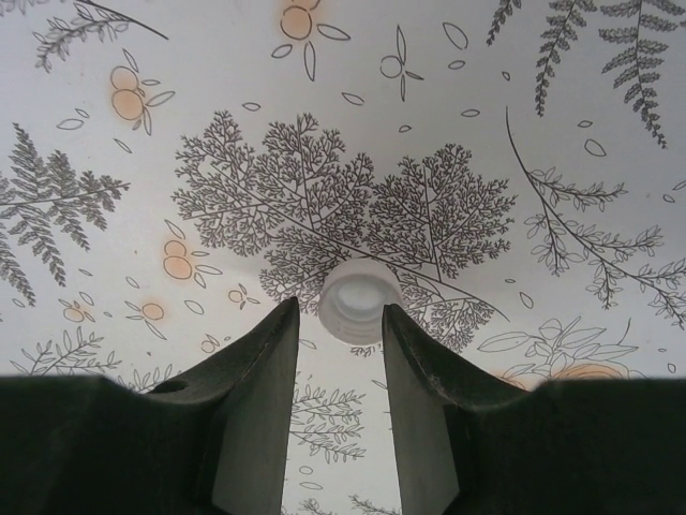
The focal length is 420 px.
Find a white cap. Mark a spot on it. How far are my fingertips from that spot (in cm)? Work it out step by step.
Where the fingertips would meet: pixel (340, 310), depth ≈ 14.9 cm
White cap: pixel (360, 287), depth ≈ 15.7 cm
Forward = object depth - fingertip depth = 15.7 - 14.9 = 0.8 cm
Right of the fingertips ≈ 0.8 cm
Down from the fingertips ≈ -0.8 cm
Straight-line distance = √(forward² + right² + down²) = √(0.8² + 0.8² + (-0.8)²) = 1.4 cm
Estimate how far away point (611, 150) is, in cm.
13.9
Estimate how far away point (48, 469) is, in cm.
3.0
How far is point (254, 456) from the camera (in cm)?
7.6
